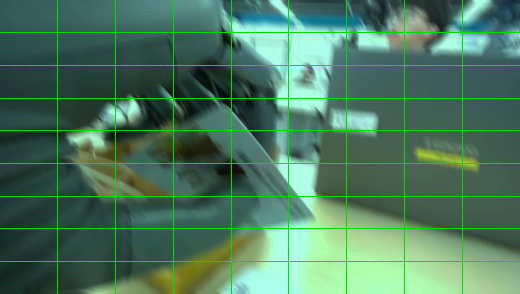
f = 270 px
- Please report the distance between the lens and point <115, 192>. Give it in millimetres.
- 222 mm
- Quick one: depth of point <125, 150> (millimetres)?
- 339 mm
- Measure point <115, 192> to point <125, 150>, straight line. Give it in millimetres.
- 134 mm
